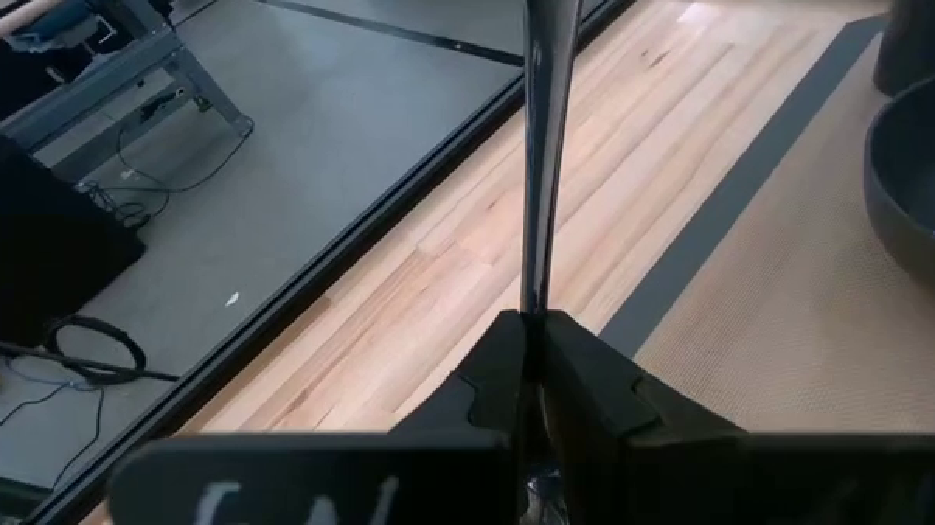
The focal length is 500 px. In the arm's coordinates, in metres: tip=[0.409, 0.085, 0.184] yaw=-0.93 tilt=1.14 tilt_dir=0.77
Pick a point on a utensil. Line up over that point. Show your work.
Utensil: at (542, 137)
Spot straight below the gripper: (536, 337)
Offset right in the picture ~ 0.010 m
Offset up in the picture ~ 0.010 m
Picture right, in the arm's axes = (cos(yaw), sin(yaw)) = (cos(-0.93), sin(-0.93)) = (0.598, -0.802)
Picture up, in the arm's axes = (-sin(yaw), cos(yaw)) = (0.802, 0.598)
Move = offset right * picture right + offset up * picture up = 0.010 * (0.598, -0.802) + 0.010 * (0.802, 0.598) = (0.014, -0.002) m
Target = tip + move = (0.409, 0.085) + (0.014, -0.002) = (0.423, 0.083) m
Length of the move = sqrt(0.014**2 + (-0.002)**2) = 0.014 m
Lined up to begin with (within 0.02 m)? 0.014 < 0.02, so yes
